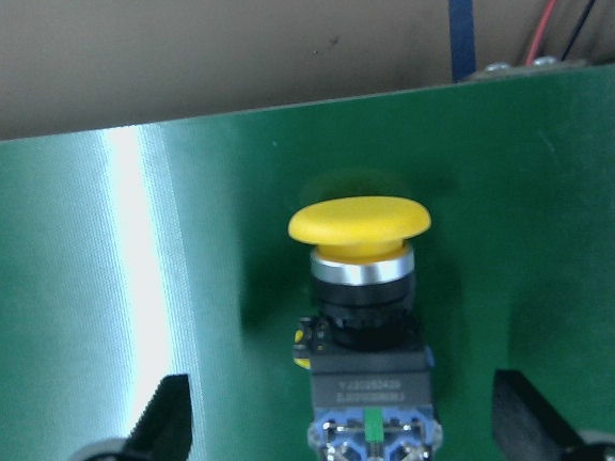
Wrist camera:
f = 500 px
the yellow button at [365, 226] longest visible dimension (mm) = 42
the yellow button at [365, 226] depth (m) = 0.138
